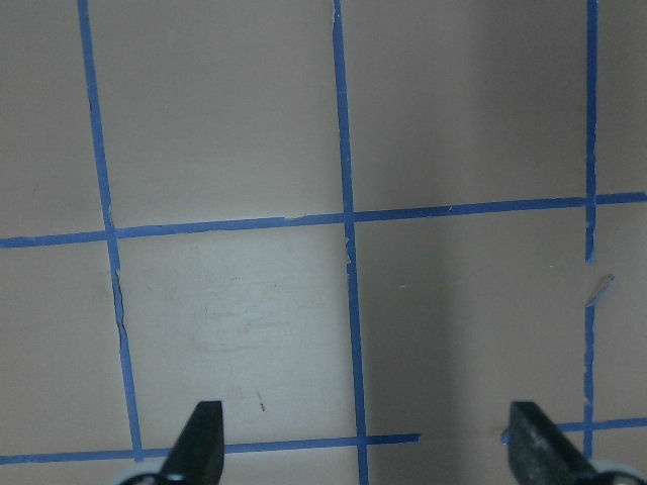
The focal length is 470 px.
1. At what distance from the camera does pixel (x=309, y=193) appear?
Relative to the camera, pixel (x=309, y=193) sits at a depth of 46.4 centimeters.
2. How far apart are pixel (x=385, y=446) and pixel (x=240, y=155) in real space, point to point?
The distance of pixel (x=385, y=446) from pixel (x=240, y=155) is about 34.0 centimeters.
3. From this vantage point, how far off is pixel (x=240, y=155)?
By my estimate, pixel (x=240, y=155) is 45.9 centimeters from the camera.
4. Estimate the distance from the camera to pixel (x=319, y=389).
The depth of pixel (x=319, y=389) is 49.1 centimeters.
5. I'd like the distance from the camera to pixel (x=598, y=361).
The camera is separated from pixel (x=598, y=361) by 48.7 centimeters.
6. Estimate the distance from the camera to pixel (x=553, y=341).
Pixel (x=553, y=341) lies at roughly 48.4 centimeters from the camera.
7. Any idea how far pixel (x=319, y=389) is from pixel (x=309, y=193)?
The direct distance between pixel (x=319, y=389) and pixel (x=309, y=193) works out to 20.5 centimeters.
